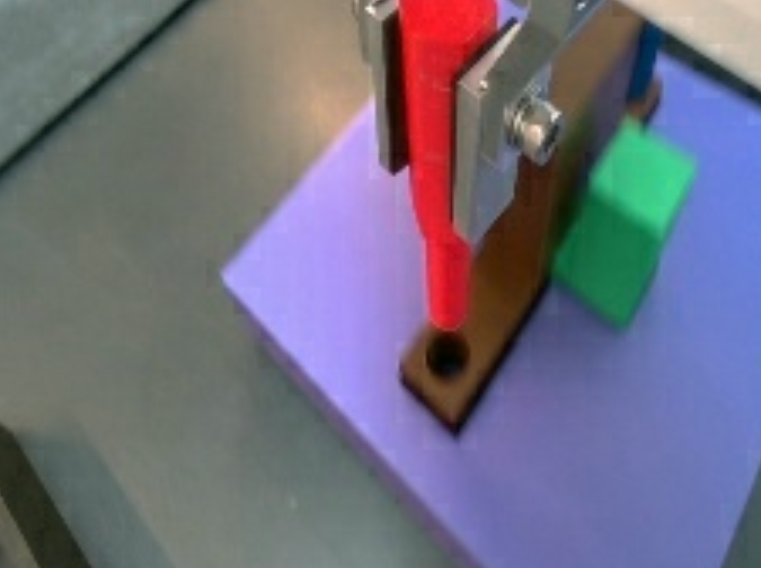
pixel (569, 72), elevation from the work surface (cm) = 13
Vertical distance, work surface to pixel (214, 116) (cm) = 0
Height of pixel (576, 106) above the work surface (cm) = 13
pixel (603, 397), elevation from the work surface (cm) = 5
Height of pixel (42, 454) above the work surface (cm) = 0
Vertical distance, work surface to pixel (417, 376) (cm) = 6
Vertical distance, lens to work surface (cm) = 27
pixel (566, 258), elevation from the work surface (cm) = 7
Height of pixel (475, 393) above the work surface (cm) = 6
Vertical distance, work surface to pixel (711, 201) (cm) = 5
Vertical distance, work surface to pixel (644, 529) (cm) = 5
